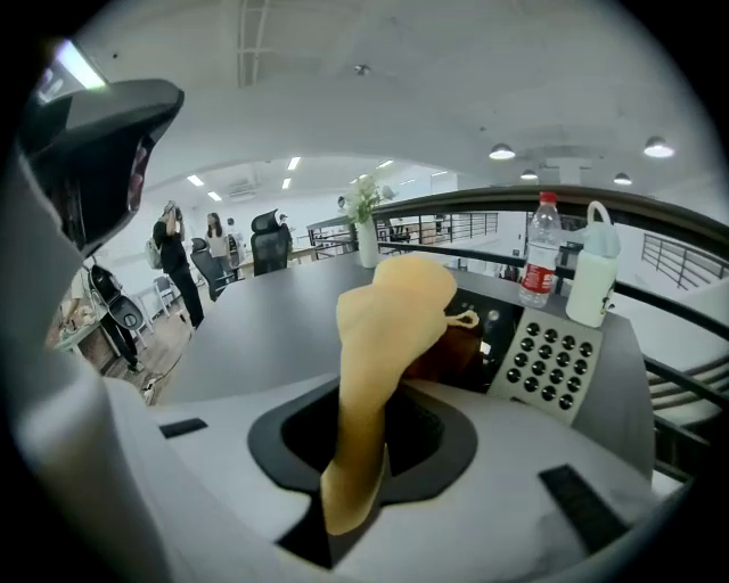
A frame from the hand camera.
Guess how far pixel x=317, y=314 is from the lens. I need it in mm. approximately 382 millimeters
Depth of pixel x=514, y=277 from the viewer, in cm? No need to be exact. approximately 591 centimeters
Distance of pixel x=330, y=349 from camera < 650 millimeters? yes
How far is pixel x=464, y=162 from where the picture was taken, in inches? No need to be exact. approximately 141 inches
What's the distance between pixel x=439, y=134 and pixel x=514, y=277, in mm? approximately 6259 millimeters
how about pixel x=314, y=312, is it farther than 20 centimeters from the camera yes
